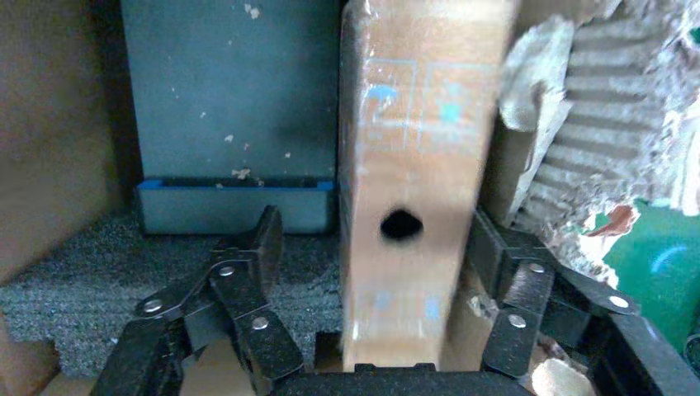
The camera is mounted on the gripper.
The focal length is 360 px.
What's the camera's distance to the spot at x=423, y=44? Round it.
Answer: 12cm
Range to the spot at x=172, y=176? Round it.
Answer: 26cm
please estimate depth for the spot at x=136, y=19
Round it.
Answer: 22cm
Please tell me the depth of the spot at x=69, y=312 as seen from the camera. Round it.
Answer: 22cm
